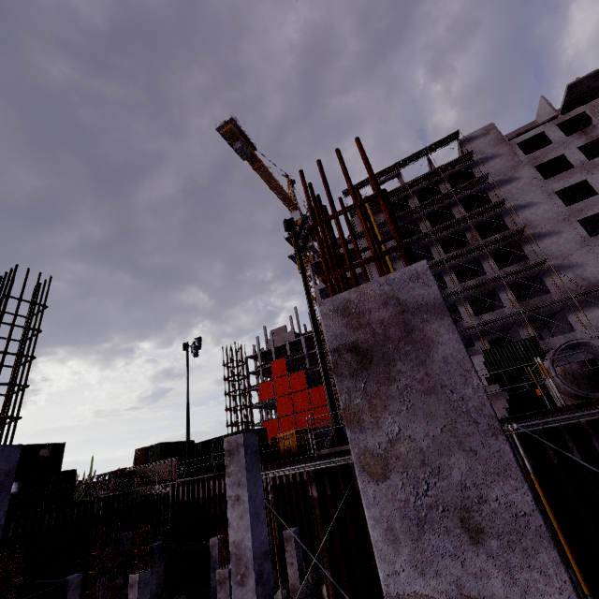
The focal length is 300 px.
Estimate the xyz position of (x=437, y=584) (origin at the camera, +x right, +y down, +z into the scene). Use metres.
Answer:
(0.49, 1.01, 1.06)

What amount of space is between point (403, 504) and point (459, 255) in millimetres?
36606

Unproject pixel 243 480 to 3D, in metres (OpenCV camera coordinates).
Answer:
(-1.28, 4.16, 6.88)

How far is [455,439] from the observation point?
1.17 m

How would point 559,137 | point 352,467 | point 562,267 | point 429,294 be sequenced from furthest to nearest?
point 559,137
point 562,267
point 352,467
point 429,294

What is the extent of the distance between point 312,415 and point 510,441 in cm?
5391

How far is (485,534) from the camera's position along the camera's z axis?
41.0 inches

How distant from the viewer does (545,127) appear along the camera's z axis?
113 ft

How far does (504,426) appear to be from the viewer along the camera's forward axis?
23.6 ft

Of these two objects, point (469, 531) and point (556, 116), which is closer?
point (469, 531)

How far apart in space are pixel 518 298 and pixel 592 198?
39.9 ft

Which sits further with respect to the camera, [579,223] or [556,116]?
[556,116]

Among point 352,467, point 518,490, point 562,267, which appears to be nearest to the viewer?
point 518,490

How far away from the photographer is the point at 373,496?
1.24 metres

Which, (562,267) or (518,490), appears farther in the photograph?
(562,267)

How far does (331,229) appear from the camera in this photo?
2.45 metres

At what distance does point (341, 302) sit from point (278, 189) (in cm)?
6191

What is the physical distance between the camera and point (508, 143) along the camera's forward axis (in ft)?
117

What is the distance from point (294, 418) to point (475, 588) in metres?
63.4

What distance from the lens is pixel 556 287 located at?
2878cm

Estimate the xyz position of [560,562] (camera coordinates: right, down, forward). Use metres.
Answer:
(0.82, 0.82, 0.94)

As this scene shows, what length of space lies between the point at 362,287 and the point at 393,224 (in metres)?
0.43

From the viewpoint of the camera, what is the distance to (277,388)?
211 ft
